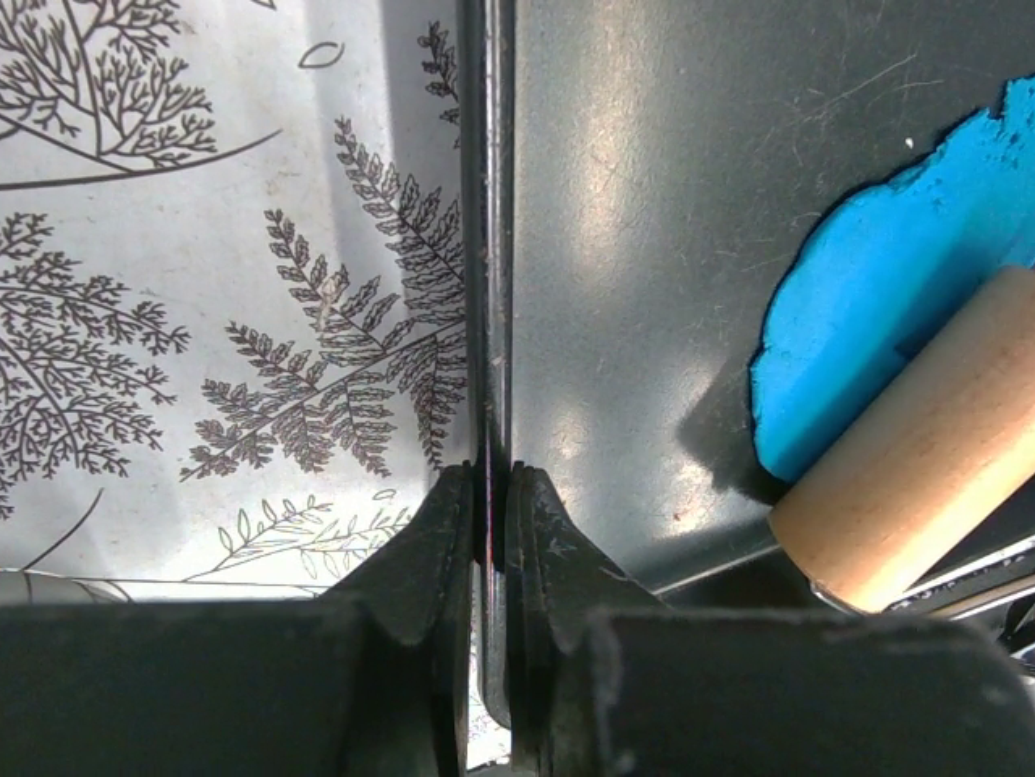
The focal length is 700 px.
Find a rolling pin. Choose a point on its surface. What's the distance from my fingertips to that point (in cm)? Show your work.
Where the fingertips would meet: at (499, 483), depth ≈ 14.9 cm
Rolling pin: at (1032, 360), depth ≈ 16.7 cm
Ahead = object depth - fingertip depth = 16.7 - 14.9 = 1.8 cm
Right of the fingertips ≈ 12.9 cm
Down from the fingertips ≈ -2.7 cm
Straight-line distance = sqrt(ahead^2 + right^2 + down^2) = sqrt(1.8^2 + 12.9^2 + (-2.7)^2) = 13.3 cm
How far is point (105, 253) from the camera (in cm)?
10.4
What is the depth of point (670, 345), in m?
0.162
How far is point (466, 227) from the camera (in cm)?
12.2
